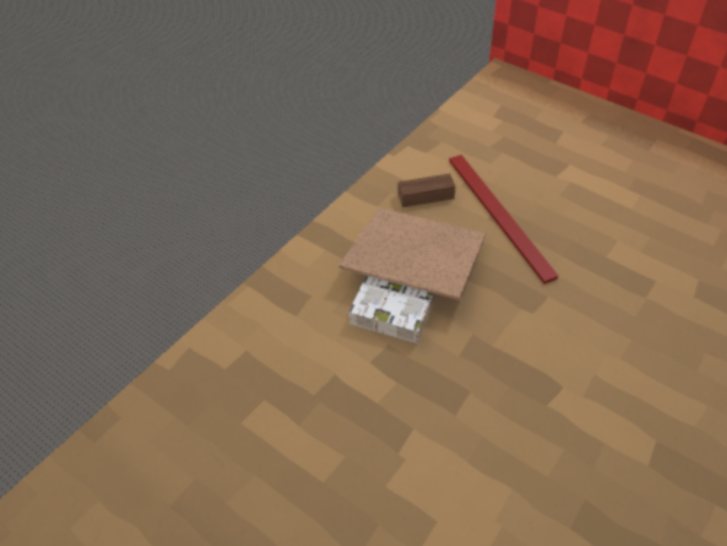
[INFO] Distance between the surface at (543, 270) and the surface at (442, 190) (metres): 0.20
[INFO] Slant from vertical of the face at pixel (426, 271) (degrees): 77
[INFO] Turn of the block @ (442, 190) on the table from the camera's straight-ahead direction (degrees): 82
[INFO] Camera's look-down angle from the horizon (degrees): 51
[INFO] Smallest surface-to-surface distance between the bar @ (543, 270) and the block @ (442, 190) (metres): 0.03
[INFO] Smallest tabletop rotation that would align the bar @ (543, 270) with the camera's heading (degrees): 20
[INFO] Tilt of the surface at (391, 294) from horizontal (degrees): 0
